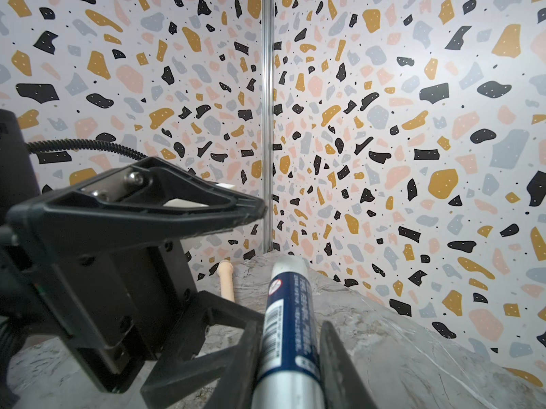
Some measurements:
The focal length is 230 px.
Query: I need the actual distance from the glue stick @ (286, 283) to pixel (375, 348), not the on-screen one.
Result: approximately 484 mm
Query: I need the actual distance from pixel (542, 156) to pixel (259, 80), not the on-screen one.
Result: approximately 781 mm
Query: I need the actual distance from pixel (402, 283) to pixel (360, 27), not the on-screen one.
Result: approximately 648 mm
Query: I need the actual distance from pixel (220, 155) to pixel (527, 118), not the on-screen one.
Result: approximately 757 mm
